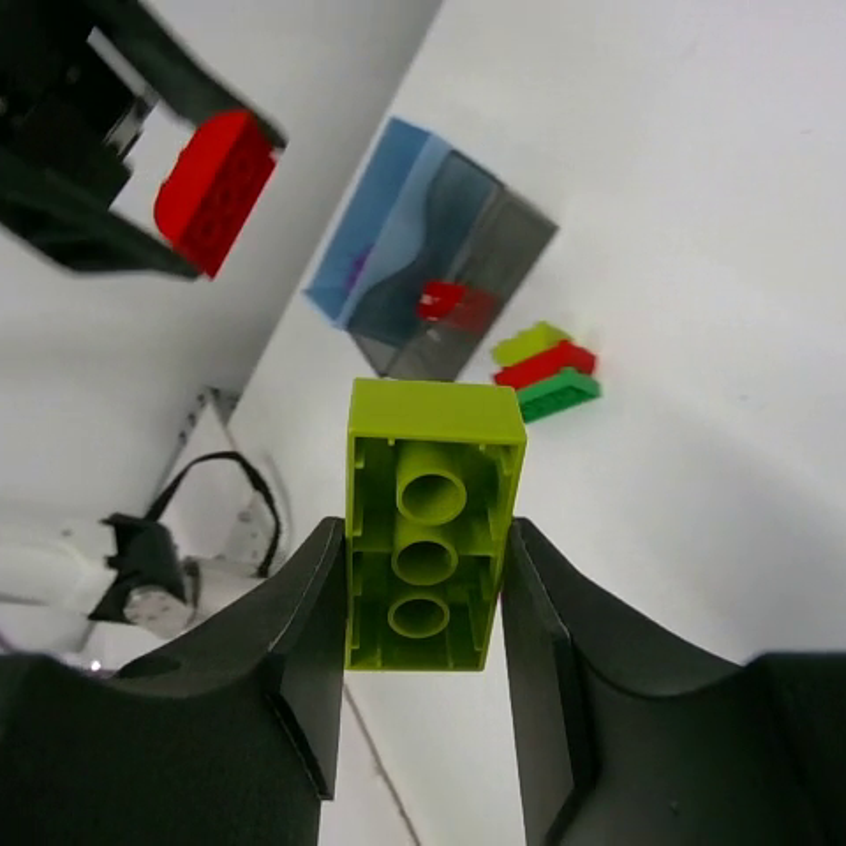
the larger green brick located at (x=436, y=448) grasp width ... 3.0 centimeters
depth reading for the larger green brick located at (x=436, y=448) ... 12.9 centimeters
